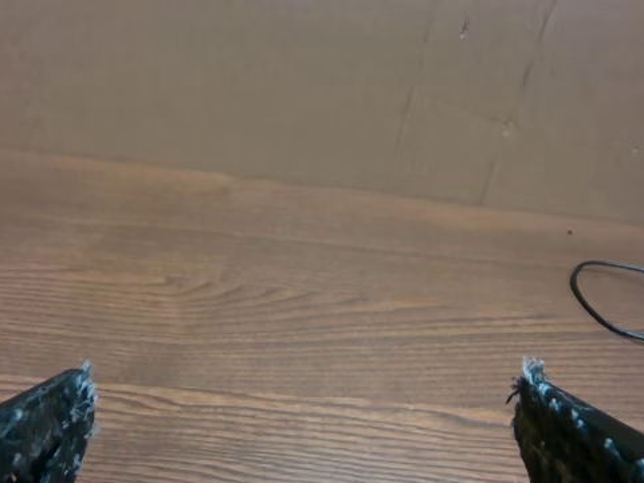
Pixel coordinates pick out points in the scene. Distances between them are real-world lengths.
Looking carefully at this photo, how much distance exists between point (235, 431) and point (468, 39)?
1.700 ft

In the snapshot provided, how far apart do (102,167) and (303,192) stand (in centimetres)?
26.8

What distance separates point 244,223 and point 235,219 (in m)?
0.014

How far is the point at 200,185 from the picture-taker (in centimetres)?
56.2

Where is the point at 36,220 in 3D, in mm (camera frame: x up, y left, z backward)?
(21, 292, -435)

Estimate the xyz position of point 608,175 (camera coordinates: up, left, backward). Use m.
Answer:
(0.097, -0.418, -0.644)

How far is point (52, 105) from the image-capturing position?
0.551m

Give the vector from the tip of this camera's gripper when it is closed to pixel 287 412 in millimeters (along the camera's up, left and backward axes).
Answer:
(-79, 19, -192)

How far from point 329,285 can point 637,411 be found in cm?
26.6

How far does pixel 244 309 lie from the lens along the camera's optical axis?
0.369 meters

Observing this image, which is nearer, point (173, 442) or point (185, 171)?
point (173, 442)

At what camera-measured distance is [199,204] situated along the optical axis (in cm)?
51.8

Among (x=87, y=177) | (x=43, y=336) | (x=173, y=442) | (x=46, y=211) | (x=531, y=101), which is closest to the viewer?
(x=173, y=442)

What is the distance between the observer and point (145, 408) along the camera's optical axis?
0.272m

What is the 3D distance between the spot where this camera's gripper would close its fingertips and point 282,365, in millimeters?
236

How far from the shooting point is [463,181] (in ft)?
2.083

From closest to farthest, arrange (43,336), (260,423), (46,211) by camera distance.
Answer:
(260,423)
(43,336)
(46,211)

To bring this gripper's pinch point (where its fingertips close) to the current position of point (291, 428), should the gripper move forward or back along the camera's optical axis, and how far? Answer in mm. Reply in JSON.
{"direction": "forward", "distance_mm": 183}

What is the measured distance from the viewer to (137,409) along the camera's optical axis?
27.0cm

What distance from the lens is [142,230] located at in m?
0.451

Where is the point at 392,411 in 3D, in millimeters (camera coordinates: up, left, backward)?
(-118, -49, -303)

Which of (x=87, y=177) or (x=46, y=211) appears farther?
(x=87, y=177)

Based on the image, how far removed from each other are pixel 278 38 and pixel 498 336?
418mm

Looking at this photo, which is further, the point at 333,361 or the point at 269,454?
the point at 333,361

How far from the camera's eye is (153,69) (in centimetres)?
53.8

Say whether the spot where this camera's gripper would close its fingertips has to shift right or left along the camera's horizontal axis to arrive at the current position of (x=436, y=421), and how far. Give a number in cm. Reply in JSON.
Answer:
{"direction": "right", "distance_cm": 8.3}

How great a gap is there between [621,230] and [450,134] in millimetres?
305
